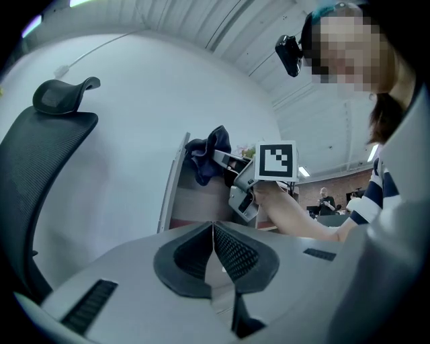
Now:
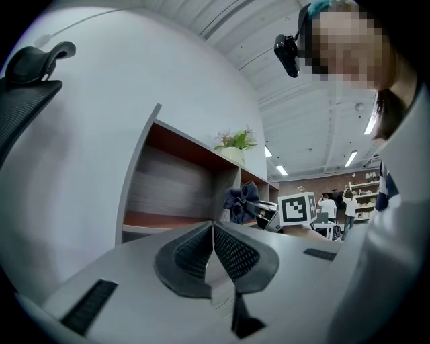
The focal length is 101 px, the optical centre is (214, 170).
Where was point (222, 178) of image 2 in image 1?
hidden
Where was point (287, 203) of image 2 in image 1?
moved
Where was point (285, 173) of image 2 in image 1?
[307, 174]
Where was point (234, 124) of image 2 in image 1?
[250, 133]
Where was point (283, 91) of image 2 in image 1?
[295, 91]
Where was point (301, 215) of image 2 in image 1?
moved
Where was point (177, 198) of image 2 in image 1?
[204, 205]
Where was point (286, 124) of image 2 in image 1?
[303, 123]
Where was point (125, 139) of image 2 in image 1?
[159, 158]
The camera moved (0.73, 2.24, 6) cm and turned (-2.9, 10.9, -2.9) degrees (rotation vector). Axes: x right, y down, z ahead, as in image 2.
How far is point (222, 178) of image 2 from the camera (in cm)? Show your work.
In image 1: hidden, so can't triangulate
Depth ≈ 41.3 cm
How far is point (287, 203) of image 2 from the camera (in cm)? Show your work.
In image 1: it moved, so can't triangulate
Depth ≈ 18.7 cm
